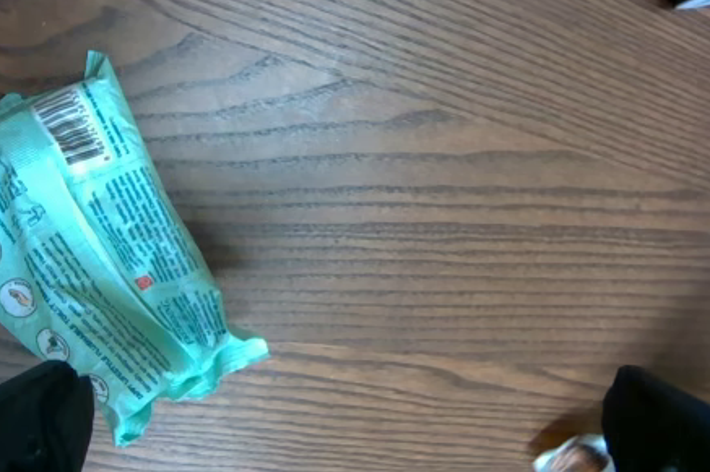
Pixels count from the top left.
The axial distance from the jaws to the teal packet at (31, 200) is 7.8 centimeters.
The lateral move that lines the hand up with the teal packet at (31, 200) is 9.4 centimeters left.
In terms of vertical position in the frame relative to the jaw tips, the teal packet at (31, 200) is further up.
